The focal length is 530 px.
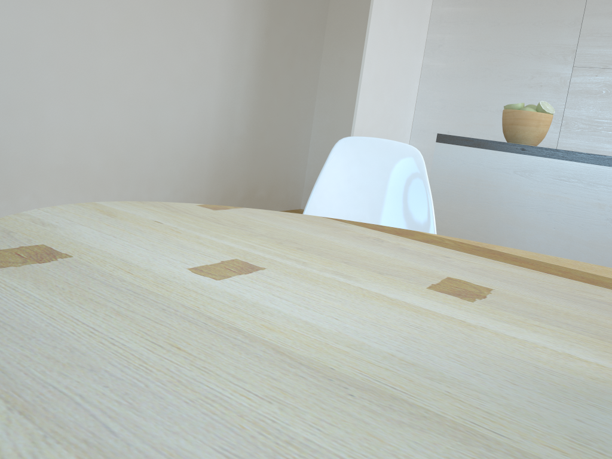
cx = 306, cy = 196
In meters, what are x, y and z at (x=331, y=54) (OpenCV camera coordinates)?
(0.26, -1.45, 5.41)

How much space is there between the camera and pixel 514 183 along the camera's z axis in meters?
2.18

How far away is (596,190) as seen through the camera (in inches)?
79.5

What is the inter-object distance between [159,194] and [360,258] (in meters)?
3.43

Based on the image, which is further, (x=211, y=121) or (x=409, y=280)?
(x=211, y=121)

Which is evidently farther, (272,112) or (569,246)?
(272,112)

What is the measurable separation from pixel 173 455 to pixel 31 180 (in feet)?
10.8

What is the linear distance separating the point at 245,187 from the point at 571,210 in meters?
3.20

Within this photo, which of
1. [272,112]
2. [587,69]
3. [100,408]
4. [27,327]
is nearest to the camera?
[100,408]

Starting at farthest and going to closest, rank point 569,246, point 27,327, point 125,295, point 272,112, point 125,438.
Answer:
1. point 272,112
2. point 569,246
3. point 125,295
4. point 27,327
5. point 125,438

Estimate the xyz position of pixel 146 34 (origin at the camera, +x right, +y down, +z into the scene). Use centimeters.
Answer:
(-110, -111, 364)

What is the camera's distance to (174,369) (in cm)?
38

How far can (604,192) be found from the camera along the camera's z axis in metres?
2.00

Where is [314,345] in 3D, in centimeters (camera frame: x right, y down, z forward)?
(1, 13, 46)

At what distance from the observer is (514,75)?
3.86 m

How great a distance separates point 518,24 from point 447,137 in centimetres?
202

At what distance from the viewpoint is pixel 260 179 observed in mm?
5006

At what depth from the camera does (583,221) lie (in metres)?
2.05

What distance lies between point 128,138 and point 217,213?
2926mm

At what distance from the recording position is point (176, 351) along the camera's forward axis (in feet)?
1.35

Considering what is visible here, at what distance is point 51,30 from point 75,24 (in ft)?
0.52

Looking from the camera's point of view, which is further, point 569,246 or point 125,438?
point 569,246

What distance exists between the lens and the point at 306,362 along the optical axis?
16.7 inches
